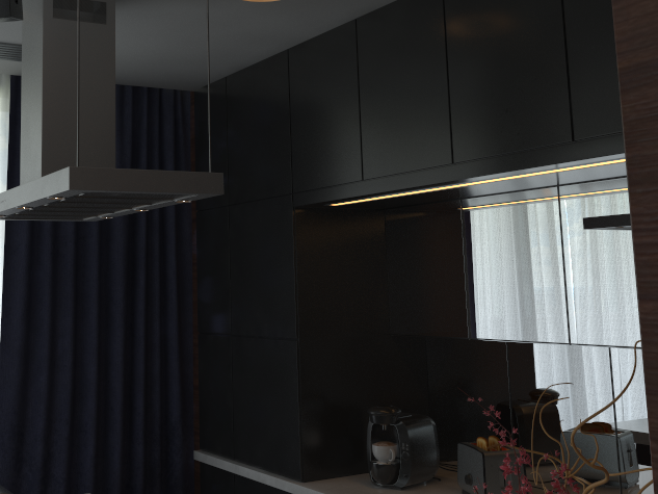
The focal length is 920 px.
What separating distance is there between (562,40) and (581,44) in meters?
0.07

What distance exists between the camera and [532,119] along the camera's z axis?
2.74 m

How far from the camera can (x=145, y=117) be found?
4.51m

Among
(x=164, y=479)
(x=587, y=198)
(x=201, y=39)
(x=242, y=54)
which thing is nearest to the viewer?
(x=587, y=198)

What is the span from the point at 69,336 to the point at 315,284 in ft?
4.07

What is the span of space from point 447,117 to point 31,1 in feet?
4.74

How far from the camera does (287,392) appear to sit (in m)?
3.89

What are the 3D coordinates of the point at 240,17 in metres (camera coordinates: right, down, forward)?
(-0.33, -0.87, 3.39)

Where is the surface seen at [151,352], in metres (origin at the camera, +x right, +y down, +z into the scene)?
(-0.87, 0.51, 4.53)

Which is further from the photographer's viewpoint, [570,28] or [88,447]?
[88,447]

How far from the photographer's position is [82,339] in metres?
4.36

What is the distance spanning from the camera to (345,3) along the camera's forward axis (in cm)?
328

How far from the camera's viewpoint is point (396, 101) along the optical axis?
3262 millimetres

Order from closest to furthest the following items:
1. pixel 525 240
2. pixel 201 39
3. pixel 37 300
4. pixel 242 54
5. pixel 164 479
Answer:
pixel 525 240 < pixel 201 39 < pixel 242 54 < pixel 37 300 < pixel 164 479

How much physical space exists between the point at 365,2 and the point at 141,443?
7.79 feet

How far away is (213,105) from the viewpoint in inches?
175

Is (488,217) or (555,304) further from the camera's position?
(488,217)

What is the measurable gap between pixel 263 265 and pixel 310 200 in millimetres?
468

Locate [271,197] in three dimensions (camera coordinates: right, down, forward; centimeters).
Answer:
(-25, -22, 399)

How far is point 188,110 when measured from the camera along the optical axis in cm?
470

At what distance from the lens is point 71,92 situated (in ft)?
9.47

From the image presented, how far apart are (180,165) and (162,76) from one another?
54cm

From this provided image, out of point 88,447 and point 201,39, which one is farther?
point 88,447
